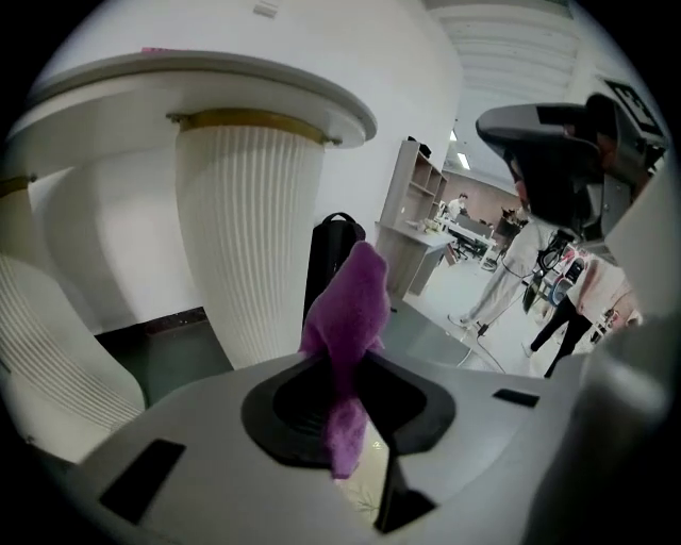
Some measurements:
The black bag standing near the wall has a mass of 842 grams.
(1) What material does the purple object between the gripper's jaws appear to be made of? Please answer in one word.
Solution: Fabric
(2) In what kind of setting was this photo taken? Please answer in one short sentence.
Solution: The photo was taken indoors, in what appears to be an office or laboratory.
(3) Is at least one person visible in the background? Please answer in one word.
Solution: Yes
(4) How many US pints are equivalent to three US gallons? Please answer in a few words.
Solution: 24 US pints
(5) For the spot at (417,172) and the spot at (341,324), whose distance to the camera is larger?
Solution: The spot at (417,172).
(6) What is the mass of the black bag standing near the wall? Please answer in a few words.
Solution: 842 grams
